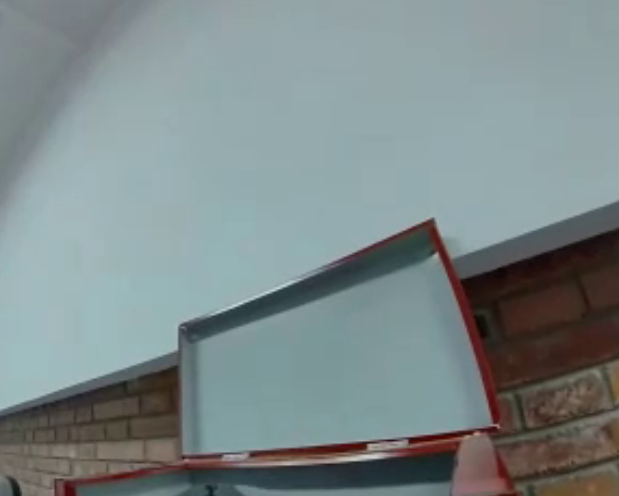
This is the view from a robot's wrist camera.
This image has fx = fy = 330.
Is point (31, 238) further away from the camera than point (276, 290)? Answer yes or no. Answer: Yes
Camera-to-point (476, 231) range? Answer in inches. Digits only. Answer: 13.6
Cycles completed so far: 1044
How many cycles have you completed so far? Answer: 1044 cycles
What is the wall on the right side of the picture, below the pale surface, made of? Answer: Brick
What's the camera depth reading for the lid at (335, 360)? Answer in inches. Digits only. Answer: 13.9
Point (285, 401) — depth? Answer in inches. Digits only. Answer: 14.0
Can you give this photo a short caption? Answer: An open red-edged metal box with its lid raised in front of a brick and pale wall.
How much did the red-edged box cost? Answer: I can't tell what the box cost from this photo.
